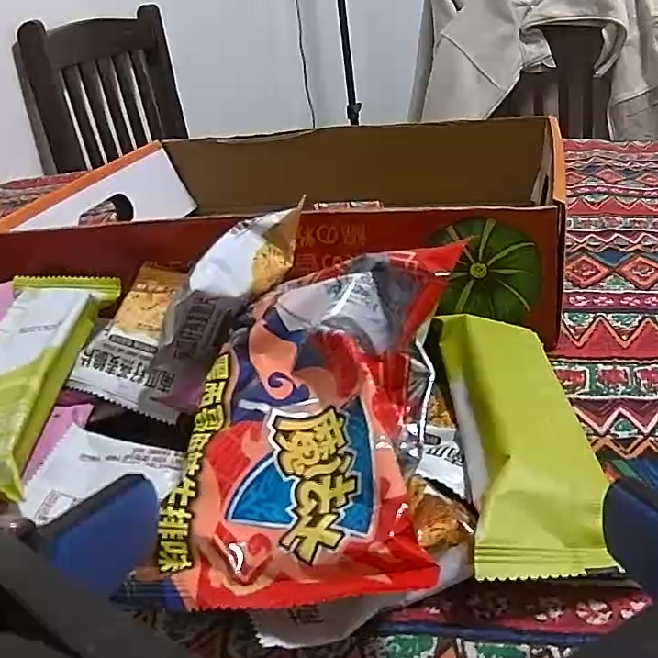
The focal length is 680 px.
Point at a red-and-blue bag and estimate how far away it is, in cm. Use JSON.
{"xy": [317, 457], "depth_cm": 19.5}
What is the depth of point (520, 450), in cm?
20.3
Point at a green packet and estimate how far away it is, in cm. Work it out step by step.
Position in the image: (519, 448)
Edges: (463, 456), (587, 439)
Apparent span = √((587 - 463)² + (456 - 439)²) = 125 px
Actual span ≈ 4.1 cm
Depth = focal length × actual span / apparent span = 680 × 4.1 / 125 = 22.3 cm
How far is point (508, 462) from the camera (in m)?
0.20
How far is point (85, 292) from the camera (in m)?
0.29
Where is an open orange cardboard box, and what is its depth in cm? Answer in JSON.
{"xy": [362, 175], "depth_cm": 52.5}
